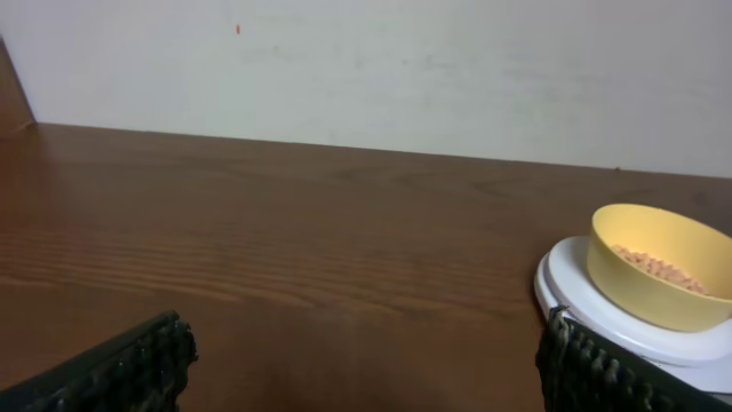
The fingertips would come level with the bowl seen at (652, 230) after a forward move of 9 inches.
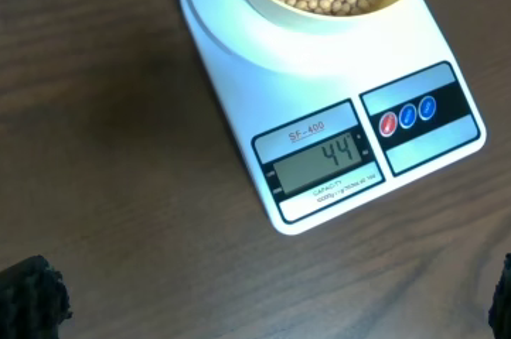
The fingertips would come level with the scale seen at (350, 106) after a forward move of 7 inches.
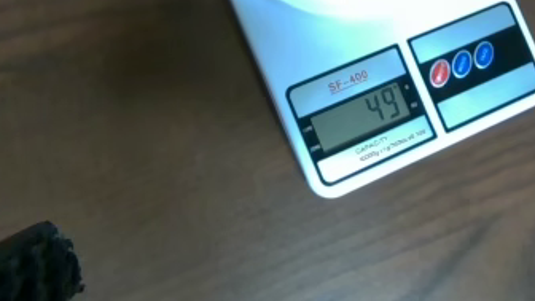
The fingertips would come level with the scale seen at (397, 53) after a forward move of 7 inches.
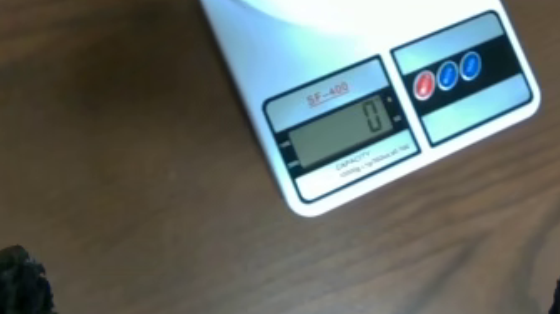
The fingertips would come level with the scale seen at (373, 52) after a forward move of 8 inches.
